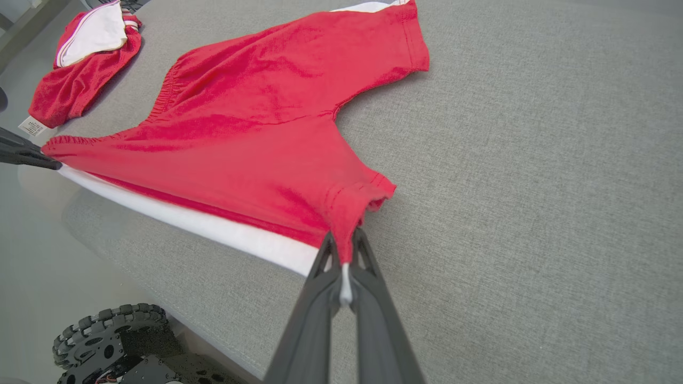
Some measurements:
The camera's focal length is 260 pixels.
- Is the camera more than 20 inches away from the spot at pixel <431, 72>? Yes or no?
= no
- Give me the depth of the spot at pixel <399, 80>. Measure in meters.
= 0.276
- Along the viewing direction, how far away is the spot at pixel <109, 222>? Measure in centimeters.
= 30.3
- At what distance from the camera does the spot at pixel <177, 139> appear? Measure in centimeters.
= 27.6
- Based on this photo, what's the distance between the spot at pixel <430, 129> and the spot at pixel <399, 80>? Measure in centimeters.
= 7.1
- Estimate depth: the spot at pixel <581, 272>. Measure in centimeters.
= 17.7
